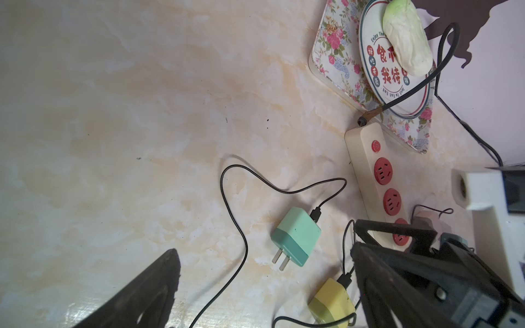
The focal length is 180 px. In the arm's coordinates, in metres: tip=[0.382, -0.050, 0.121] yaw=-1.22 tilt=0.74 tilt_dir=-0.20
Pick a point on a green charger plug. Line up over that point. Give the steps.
Green charger plug: at (295, 236)
Going straight down, the gripper lands at: (219, 224)
Error right in the picture ≈ 0.076 m
Error up in the picture ≈ -0.013 m
Picture right, in the arm's axes = (cos(yaw), sin(yaw)) = (cos(-1.22), sin(-1.22)) = (0.344, -0.939)
Picture up, in the arm's axes = (-sin(yaw), cos(yaw)) = (0.939, 0.344)
Move = error right × picture right + error up × picture up = 0.076 × (0.344, -0.939) + (-0.013) × (0.939, 0.344) = (0.014, -0.076) m
Goal = tip + move = (0.382, -0.050) + (0.014, -0.076) = (0.396, -0.126) m
Length of the move = √(0.014² + (-0.076)²) = 0.077 m
Already lined up (within 0.02 m)? 0.077 ≥ 0.02, so no
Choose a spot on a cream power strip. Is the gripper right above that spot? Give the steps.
Cream power strip: at (366, 159)
Going straight down, the gripper lands at: (219, 224)
Error right in the picture ≈ 0.195 m
Error up in the picture ≈ 0.071 m
Picture right, in the arm's axes = (cos(yaw), sin(yaw)) = (cos(-1.22), sin(-1.22)) = (0.344, -0.939)
Picture up, in the arm's axes = (-sin(yaw), cos(yaw)) = (0.939, 0.344)
Move = error right × picture right + error up × picture up = 0.195 × (0.344, -0.939) + 0.071 × (0.939, 0.344) = (0.134, -0.159) m
Goal = tip + move = (0.382, -0.050) + (0.134, -0.159) = (0.516, -0.209) m
Length of the move = √(0.134² + (-0.159)²) = 0.208 m
Lined up (within 0.02 m)? 0.208 ≥ 0.02, so no
